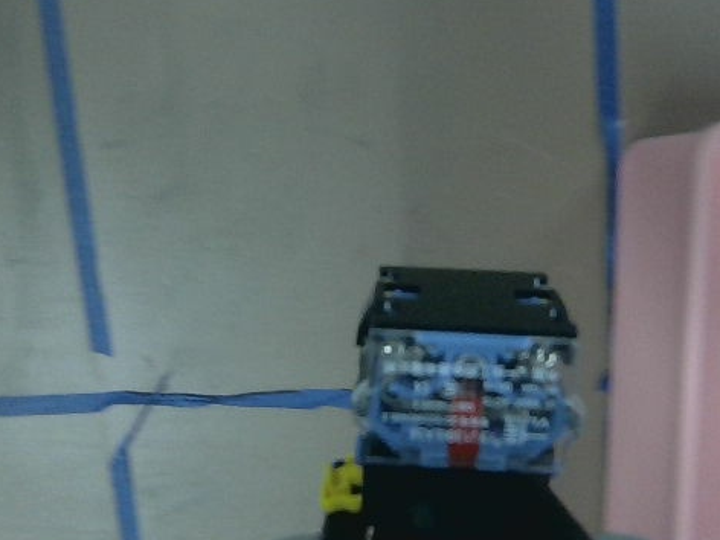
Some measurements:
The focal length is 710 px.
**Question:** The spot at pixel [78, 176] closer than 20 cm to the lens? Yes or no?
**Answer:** no

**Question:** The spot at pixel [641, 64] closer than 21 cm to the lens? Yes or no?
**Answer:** no

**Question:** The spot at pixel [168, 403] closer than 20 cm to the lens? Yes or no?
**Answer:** no

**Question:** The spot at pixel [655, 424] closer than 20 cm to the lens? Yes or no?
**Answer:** no

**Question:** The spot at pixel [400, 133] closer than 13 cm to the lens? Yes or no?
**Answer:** no

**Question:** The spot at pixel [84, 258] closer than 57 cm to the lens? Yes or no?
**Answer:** yes

